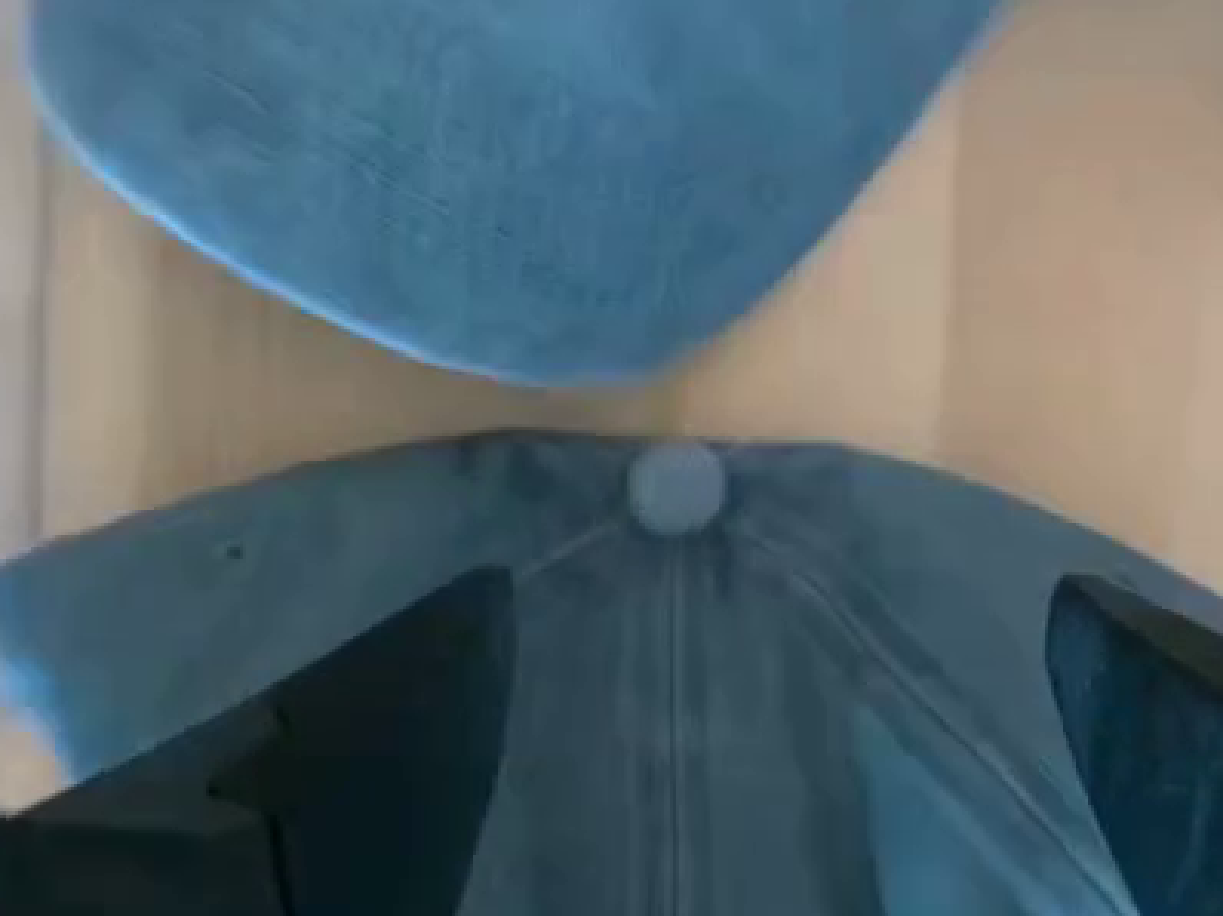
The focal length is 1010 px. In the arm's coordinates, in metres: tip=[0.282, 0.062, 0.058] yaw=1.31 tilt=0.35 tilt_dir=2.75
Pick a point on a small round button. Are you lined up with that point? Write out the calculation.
Small round button: pixel (677, 477)
Spot straight below the gripper: (735, 584)
Offset right in the image: about -0.009 m
Offset up in the image: about 0.017 m
Image right, in the arm's axes = (cos(yaw), sin(yaw)) = (cos(1.31), sin(1.31)) = (0.258, 0.966)
Image up, in the arm's axes = (-sin(yaw), cos(yaw)) = (-0.966, 0.258)
Move = offset right * image right + offset up * image up = -0.009 * (0.258, 0.966) + 0.017 * (-0.966, 0.258) = (-0.019, -0.004) m
Goal = tip + move = (0.282, 0.062) + (-0.019, -0.004) = (0.263, 0.058) m
Length of the move = sqrt((-0.019)^2 + (-0.004)^2) = 0.019 m
Lined up (within 0.02 m)? 0.019 < 0.02, so yes
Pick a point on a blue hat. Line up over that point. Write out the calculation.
Blue hat: pixel (514, 133)
Spot straight below the gripper: (735, 584)
Offset right in the image: about -0.036 m
Offset up in the image: about 0.072 m
Image right, in the arm's axes = (cos(yaw), sin(yaw)) = (cos(1.31), sin(1.31)) = (0.258, 0.966)
Image up, in the arm's axes = (-sin(yaw), cos(yaw)) = (-0.966, 0.258)
Move = offset right * image right + offset up * image up = -0.036 * (0.258, 0.966) + 0.072 * (-0.966, 0.258) = (-0.079, -0.016) m
Goal = tip + move = (0.282, 0.062) + (-0.079, -0.016) = (0.203, 0.046) m
Length of the move = sqrt((-0.079)^2 + (-0.016)^2) = 0.081 m
Lined up before moving (within 0.02 m)? 0.081 >= 0.02, so no
